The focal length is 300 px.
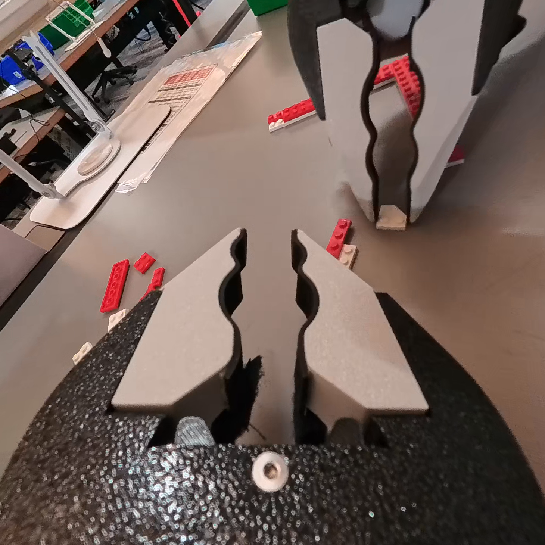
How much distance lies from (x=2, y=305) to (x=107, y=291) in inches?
7.04

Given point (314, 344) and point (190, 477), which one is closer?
point (190, 477)

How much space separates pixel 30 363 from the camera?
257 mm

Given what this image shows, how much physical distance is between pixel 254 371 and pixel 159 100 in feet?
1.550

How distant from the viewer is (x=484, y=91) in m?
0.200

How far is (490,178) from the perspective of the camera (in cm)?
16.7

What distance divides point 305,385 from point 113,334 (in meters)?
0.051

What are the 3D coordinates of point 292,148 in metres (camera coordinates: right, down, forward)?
(0.017, -0.107, 0.257)

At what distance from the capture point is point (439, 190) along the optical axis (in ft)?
0.580

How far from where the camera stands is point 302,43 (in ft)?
0.470

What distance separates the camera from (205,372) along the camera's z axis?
70 mm

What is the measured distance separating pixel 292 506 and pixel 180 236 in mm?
238

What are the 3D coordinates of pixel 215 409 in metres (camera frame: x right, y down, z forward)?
(-0.014, 0.033, 0.073)

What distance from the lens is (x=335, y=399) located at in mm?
68

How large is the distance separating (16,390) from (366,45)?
13.46 inches

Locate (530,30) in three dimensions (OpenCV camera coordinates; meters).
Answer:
(0.182, -0.171, 0.210)

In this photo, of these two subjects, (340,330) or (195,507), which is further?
(340,330)

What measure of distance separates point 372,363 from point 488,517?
31mm

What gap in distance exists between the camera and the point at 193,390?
0.066 meters

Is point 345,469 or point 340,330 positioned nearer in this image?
point 345,469

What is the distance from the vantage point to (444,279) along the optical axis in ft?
0.495
